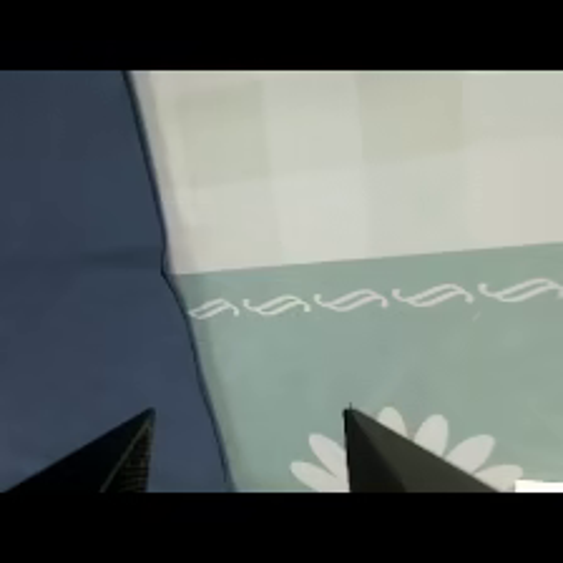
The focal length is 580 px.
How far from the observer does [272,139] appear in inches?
10.09

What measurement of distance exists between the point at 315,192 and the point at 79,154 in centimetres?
11.9

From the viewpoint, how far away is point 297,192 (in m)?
0.261

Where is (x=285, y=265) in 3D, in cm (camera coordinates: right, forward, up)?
(2.0, 27.5, 2.3)

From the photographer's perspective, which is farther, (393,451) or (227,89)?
(227,89)

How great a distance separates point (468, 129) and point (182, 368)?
0.180 m

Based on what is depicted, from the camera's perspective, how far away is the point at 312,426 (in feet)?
0.989

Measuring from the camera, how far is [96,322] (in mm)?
321

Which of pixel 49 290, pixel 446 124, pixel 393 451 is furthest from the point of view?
pixel 49 290

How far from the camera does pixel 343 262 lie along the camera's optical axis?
10.49 inches

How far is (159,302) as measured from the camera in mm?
302

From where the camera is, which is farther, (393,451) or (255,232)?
(255,232)

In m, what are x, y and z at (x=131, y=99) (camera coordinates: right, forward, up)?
(-0.052, 0.269, 0.100)

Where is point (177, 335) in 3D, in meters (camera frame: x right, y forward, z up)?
(-0.036, 0.306, -0.012)

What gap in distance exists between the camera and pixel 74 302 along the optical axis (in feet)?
1.051

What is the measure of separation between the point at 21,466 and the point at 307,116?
0.935 ft

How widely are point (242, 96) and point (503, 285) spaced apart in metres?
0.140

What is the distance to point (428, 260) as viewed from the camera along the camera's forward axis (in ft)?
0.834

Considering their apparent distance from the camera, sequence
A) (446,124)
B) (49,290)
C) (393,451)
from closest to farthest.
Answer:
(393,451) → (446,124) → (49,290)

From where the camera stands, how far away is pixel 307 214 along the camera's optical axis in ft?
0.865

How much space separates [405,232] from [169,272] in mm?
118

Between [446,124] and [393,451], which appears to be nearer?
[393,451]

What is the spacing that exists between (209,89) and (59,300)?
0.473 feet
